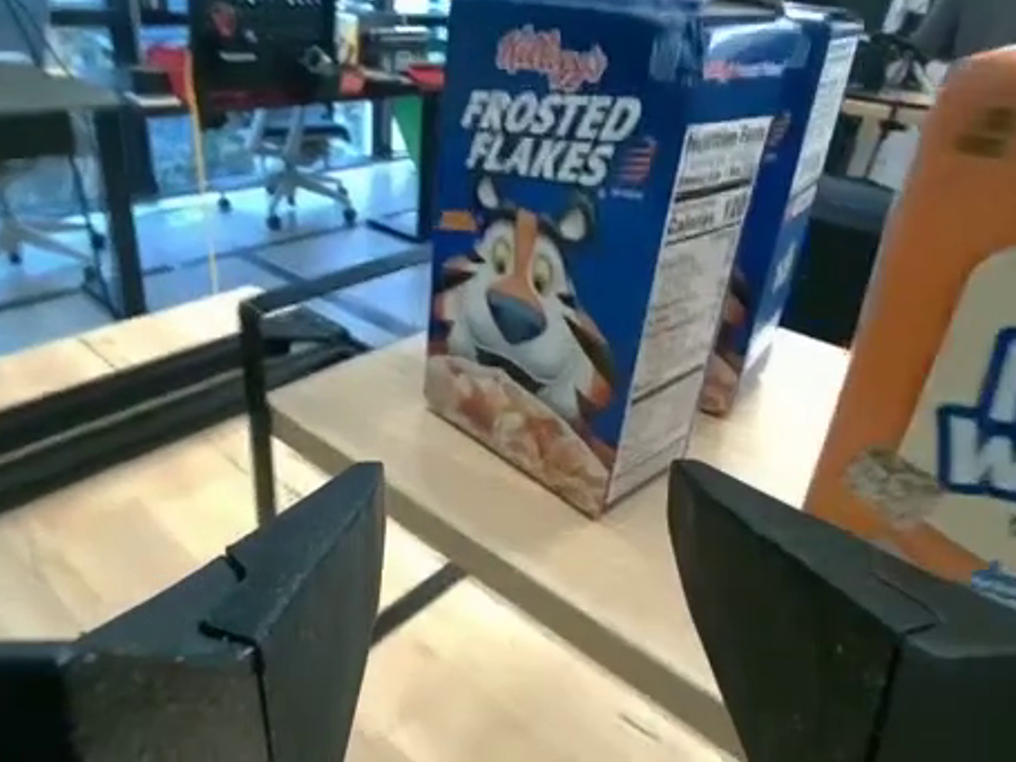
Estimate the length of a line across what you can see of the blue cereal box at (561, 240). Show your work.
True span ≈ 7.9 cm
Opposite edges: (436, 228), (731, 258)
Span in the image = √((731 − 436)² + (258 − 228)²) = 297 px
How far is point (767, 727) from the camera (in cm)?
7.8
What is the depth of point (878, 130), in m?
2.79
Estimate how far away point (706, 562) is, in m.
0.09
